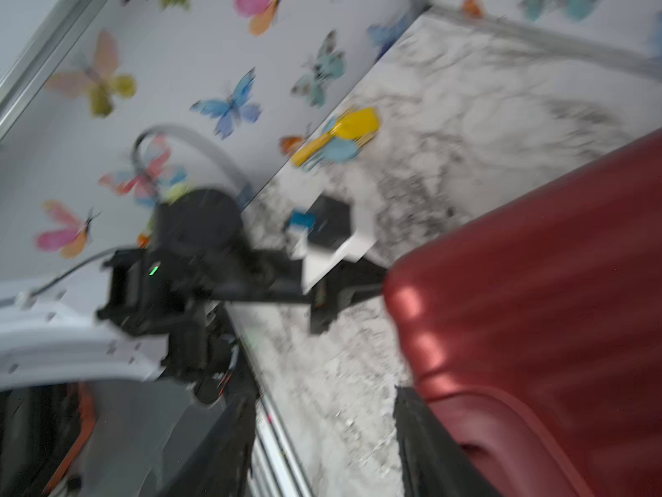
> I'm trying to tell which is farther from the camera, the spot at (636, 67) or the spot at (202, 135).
The spot at (202, 135).
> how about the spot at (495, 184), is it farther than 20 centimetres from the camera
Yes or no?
Yes.
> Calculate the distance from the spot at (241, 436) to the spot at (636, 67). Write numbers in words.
Sixty-two centimetres.
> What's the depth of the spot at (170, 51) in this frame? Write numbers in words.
Forty-six centimetres.
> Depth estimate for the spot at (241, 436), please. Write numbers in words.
Eight centimetres.
